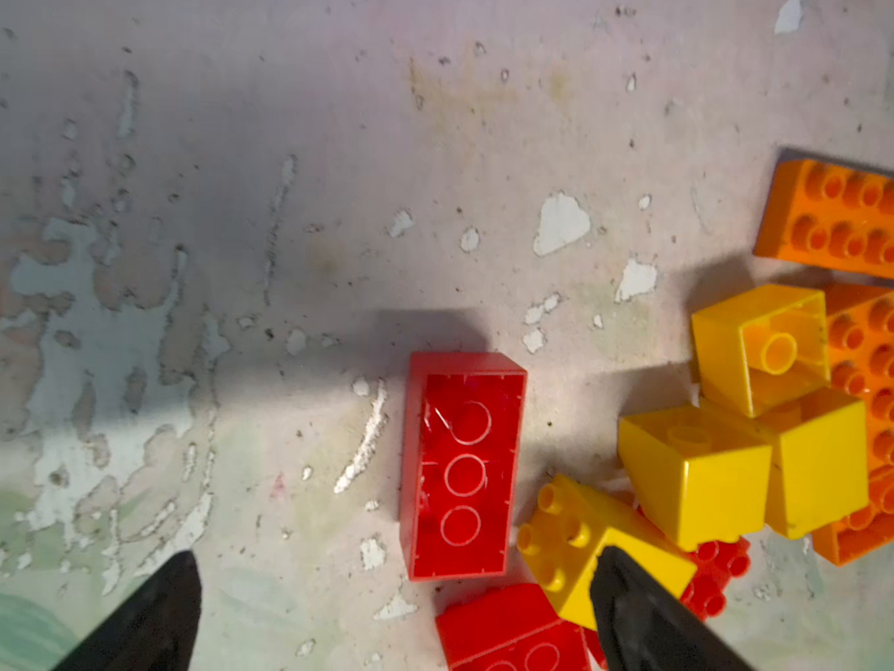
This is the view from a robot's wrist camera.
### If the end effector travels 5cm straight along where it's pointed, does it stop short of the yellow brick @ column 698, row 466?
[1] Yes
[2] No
2

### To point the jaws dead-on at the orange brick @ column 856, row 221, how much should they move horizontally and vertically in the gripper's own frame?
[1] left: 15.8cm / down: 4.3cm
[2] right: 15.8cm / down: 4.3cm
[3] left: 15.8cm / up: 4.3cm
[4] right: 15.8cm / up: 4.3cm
4

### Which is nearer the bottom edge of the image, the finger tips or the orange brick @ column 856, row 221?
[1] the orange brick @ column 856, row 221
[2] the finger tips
2

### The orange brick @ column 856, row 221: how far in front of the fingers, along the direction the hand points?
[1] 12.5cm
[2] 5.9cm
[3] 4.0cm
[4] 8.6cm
4

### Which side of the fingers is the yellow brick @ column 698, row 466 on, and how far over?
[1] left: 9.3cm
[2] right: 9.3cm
2

